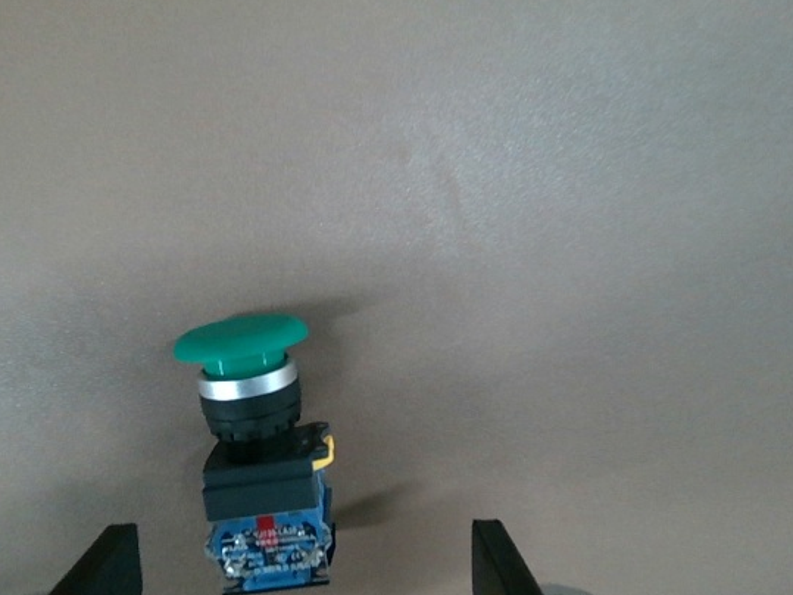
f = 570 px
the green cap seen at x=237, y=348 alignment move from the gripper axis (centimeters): 1.9 left; 5.3 up
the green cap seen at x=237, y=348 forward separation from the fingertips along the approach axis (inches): 0.2
